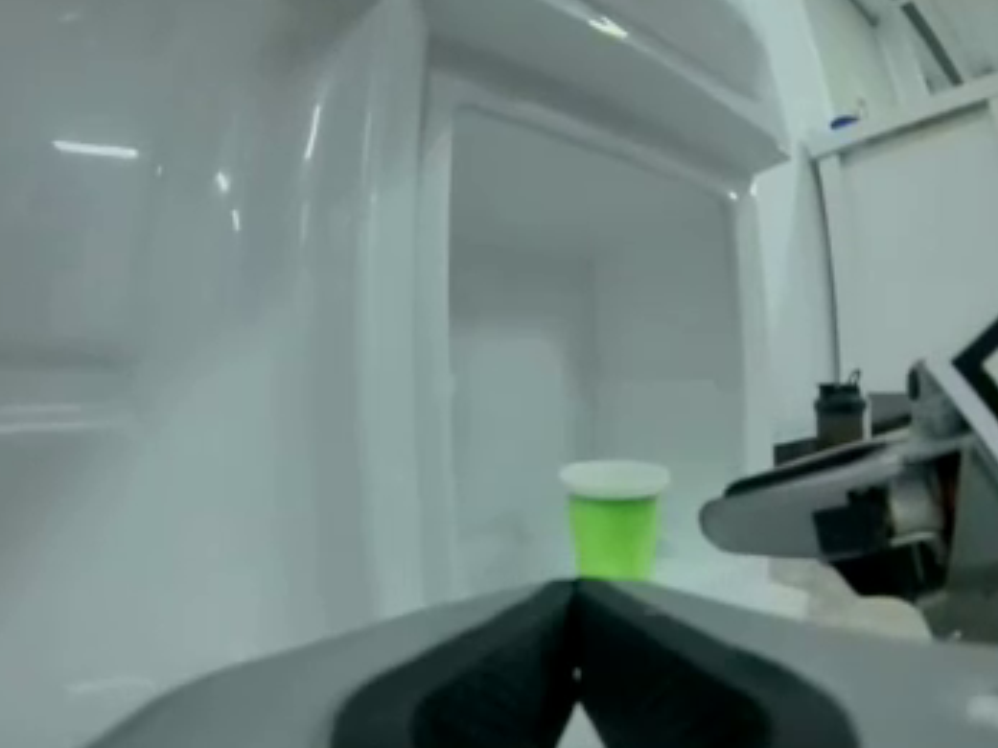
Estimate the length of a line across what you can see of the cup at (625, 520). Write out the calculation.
True size ≈ 5.6 cm
Opposite edges: (570, 520), (660, 520)
Apparent size = 660 - 570 = 90 px
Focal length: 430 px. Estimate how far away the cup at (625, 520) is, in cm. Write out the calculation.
Depth = focal length · true size / apparent size = 430 · 5.6 / 90 = 26.8 cm
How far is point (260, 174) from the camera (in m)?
0.116
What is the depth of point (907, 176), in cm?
75.8
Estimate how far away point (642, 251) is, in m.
0.389
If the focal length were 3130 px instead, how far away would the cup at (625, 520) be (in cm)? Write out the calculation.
Depth = focal length · true size / apparent size = 3130 · 5.6 / 90 = 194.8 cm
